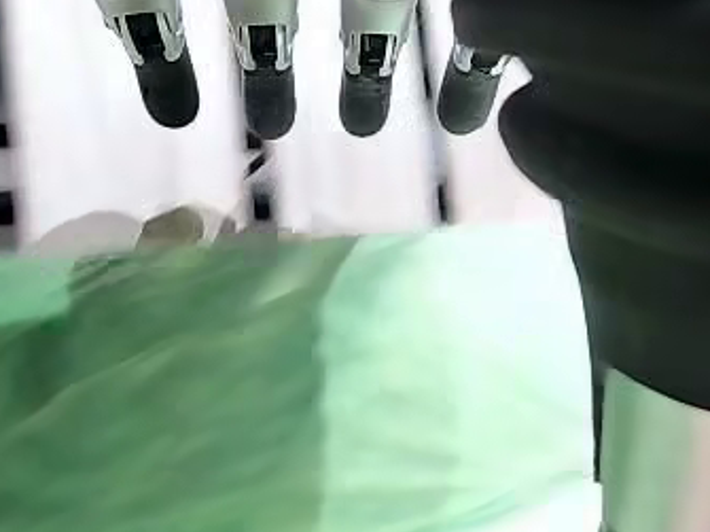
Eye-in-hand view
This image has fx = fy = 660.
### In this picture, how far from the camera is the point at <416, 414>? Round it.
24 cm

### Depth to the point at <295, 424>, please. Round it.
22 cm

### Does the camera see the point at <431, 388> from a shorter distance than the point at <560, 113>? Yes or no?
no

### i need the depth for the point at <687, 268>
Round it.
7 cm

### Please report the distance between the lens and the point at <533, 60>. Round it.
6 cm

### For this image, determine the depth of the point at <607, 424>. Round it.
8 cm

